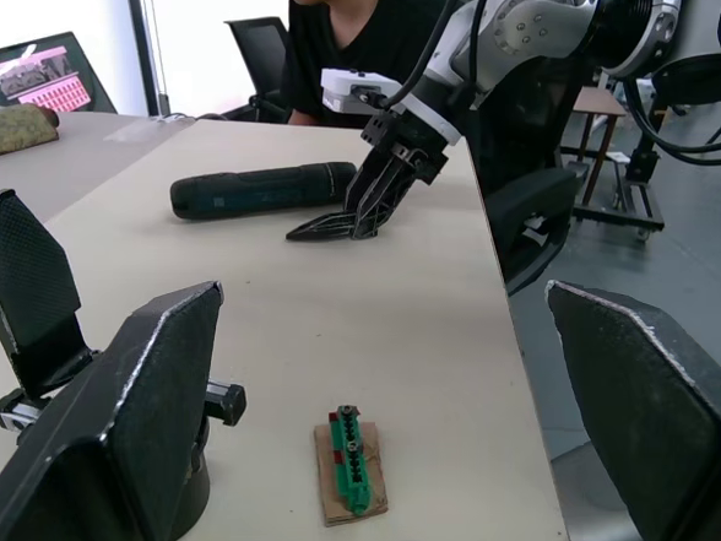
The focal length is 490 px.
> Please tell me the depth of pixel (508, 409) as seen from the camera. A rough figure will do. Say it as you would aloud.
twenty-five centimetres
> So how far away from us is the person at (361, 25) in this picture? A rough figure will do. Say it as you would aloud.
eighty-five centimetres
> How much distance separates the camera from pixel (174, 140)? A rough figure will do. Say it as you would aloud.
sixty-three centimetres
